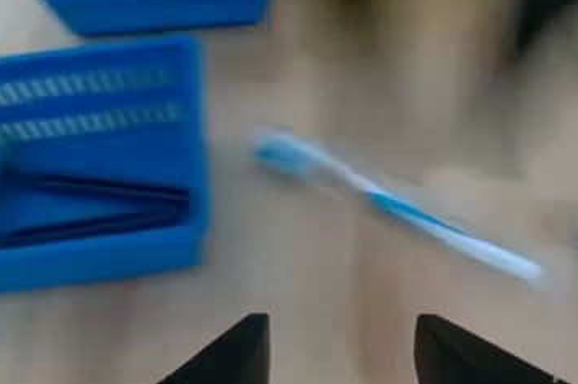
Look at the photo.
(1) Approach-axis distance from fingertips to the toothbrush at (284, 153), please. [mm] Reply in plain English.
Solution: Ignoring sideways offset, the toothbrush at (284, 153) is ahead of the fingertips along the gripper's pointing direction by 189 mm.
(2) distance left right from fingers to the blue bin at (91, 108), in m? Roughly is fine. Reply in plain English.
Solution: The arm's lateral step to align the jaws with the blue bin at (91, 108) is 0.12 m to the left.
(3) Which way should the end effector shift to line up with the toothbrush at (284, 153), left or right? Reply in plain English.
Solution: For alignment with the toothbrush at (284, 153), the direction of travel is left.
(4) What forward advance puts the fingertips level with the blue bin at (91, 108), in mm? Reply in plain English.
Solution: Along the tool axis, the blue bin at (91, 108) sits beyond the tool tip by 196 mm.
